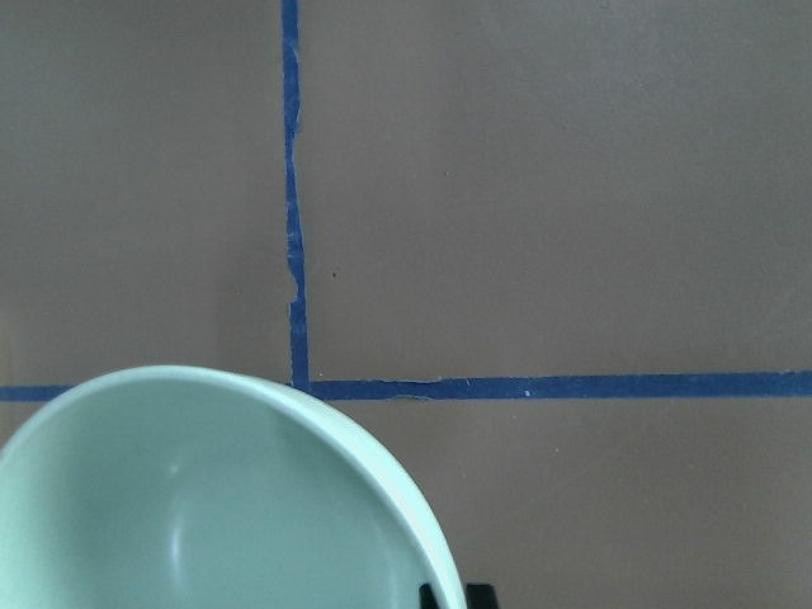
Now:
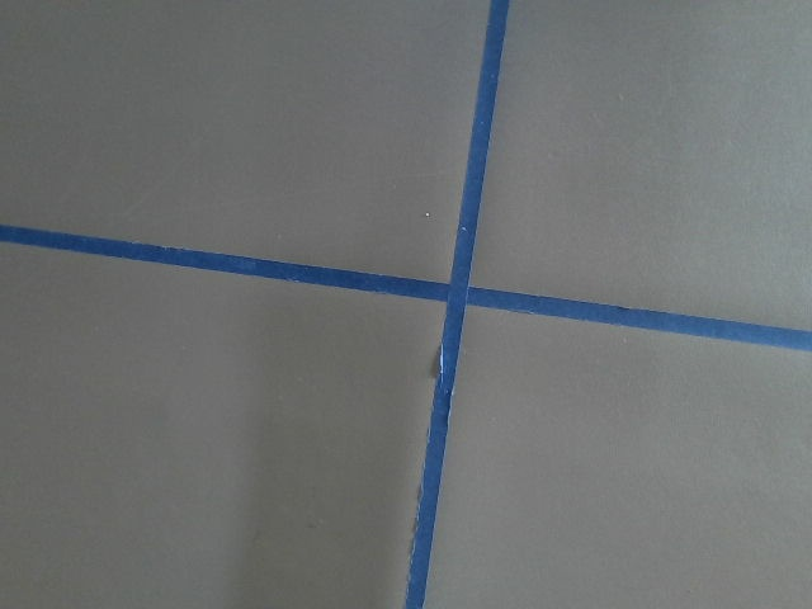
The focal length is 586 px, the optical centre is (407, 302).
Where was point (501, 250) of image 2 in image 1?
out of view
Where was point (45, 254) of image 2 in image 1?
[633, 406]
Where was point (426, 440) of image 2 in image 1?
out of view
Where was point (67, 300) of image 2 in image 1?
[684, 466]
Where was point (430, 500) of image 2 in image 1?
out of view
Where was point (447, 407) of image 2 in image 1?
out of view
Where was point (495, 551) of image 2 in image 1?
out of view
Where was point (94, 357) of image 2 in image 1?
[748, 545]
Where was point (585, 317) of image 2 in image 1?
out of view
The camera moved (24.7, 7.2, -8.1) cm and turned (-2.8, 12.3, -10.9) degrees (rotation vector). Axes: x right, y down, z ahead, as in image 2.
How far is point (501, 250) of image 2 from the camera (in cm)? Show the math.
In image 1: out of view, so can't triangulate
Estimated depth ≈ 32.0 cm
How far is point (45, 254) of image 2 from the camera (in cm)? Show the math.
In image 1: (633, 406)
Lens distortion: small
With the camera's turn undone = (633, 406) rotated by (2.8, -12.3, 10.9) degrees = (478, 399)
Disparity in x = 478 - 45 = 433 px
Pixels from centre = 478 - 407 = 71 px
Depth = (focal length * move right - pixels from centre * move ahead) / disparity = (586 * 24.7 - 71 * (-8.1)) / 433 = (14474.2 - (-575.1)) / 433 = 15049.3 / 433 = 34.8 cm
